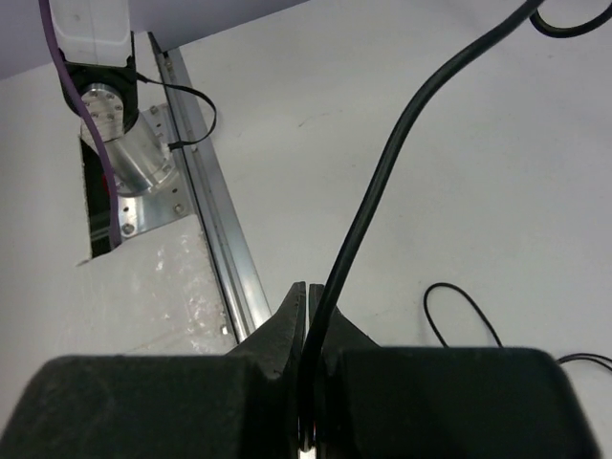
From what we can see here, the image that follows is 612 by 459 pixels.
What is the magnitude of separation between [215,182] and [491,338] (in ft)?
1.101

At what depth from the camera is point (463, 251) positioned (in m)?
0.368

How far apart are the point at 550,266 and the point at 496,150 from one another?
0.145 metres

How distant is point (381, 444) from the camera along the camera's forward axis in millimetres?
29

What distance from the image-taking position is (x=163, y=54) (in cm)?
60.7

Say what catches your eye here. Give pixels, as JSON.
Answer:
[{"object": "cable", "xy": [394, 151]}]

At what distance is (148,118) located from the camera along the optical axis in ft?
1.646

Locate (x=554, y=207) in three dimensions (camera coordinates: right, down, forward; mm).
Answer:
(247, -26, 378)

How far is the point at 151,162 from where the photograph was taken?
0.429 m

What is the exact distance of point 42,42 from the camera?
57.8cm

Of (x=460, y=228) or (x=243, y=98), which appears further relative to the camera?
(x=243, y=98)

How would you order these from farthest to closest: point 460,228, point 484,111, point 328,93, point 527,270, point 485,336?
point 328,93, point 484,111, point 460,228, point 527,270, point 485,336

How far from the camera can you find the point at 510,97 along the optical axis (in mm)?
459

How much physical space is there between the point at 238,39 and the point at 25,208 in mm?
387

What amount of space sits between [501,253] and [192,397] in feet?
1.254

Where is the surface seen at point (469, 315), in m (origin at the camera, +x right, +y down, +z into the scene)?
(0.143, 0.074, 0.336)

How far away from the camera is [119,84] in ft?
1.106

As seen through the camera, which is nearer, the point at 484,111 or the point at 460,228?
the point at 460,228
